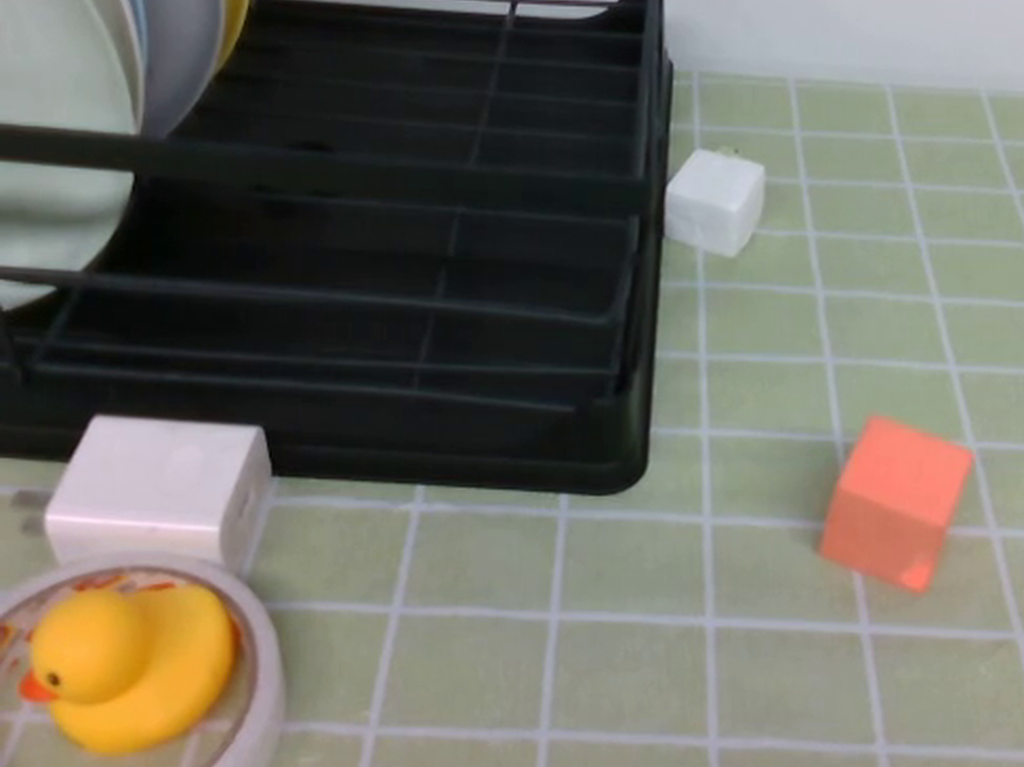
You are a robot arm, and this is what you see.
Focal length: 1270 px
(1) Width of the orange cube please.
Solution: 3.7 cm
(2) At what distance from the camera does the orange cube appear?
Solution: 40.4 cm
